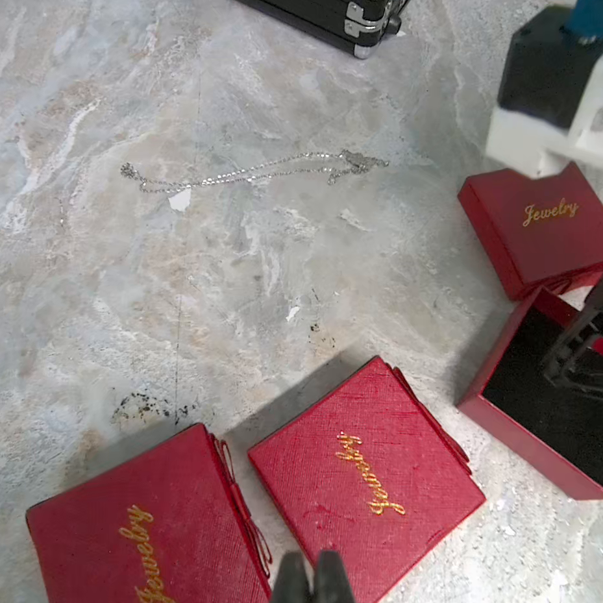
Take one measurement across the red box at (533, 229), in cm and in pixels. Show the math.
Physical size ≈ 8.8 cm
Edges: (487, 253), (597, 197)
Size in the image = √((597 − 487)² + (253 − 197)²) = 123 px
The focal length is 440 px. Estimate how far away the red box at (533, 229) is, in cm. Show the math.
Distance = focal length × physical size ÷ size in the image = 440 × 8.8 ÷ 123 = 31.5 cm
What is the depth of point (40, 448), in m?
0.24
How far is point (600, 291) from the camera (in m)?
0.19
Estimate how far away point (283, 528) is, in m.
0.23
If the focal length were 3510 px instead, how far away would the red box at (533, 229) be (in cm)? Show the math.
Distance = focal length × physical size ÷ size in the image = 3510 × 8.8 ÷ 123 = 251.1 cm
